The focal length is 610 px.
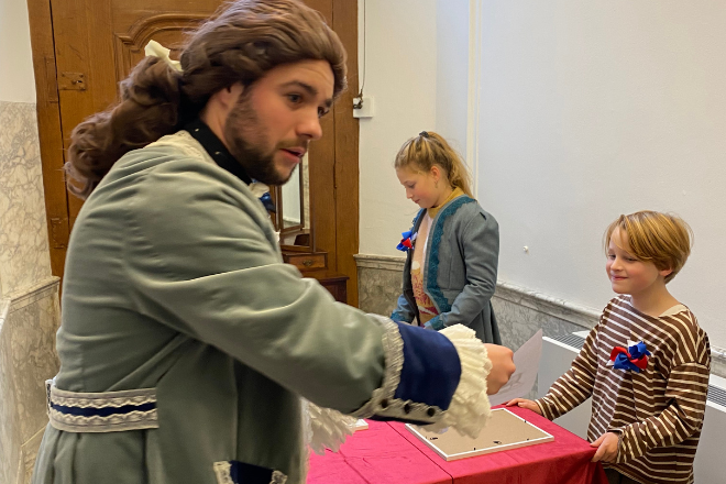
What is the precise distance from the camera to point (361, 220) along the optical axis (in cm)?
409

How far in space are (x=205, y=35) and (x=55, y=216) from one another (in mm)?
2878

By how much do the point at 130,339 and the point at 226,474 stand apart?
22cm

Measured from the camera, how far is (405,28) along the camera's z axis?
374 cm

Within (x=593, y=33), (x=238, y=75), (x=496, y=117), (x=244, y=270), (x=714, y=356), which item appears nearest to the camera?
(x=244, y=270)

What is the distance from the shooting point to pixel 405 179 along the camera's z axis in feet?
7.92

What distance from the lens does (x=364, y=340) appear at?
719 mm

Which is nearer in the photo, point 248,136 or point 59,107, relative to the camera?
point 248,136

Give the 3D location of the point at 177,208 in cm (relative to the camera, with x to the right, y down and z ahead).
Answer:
(-21, -4, 70)

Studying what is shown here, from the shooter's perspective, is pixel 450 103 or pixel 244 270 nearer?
pixel 244 270

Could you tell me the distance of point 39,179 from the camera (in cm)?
331

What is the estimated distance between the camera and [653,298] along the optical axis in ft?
5.71

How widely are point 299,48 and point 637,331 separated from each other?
1.34 metres

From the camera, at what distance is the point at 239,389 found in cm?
83

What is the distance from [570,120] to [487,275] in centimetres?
94

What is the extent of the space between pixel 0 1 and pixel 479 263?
103 inches

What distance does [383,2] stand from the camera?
3.79 meters

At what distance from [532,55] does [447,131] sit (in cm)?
80

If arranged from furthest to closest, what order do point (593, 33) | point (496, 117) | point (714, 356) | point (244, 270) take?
point (496, 117) → point (593, 33) → point (714, 356) → point (244, 270)

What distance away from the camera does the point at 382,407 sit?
0.74m

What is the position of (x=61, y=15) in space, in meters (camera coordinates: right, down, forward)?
(-1.66, -1.24, 3.33)

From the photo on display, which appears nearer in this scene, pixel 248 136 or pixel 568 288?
pixel 248 136

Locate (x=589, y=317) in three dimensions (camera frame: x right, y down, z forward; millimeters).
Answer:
(985, 328, 2645)
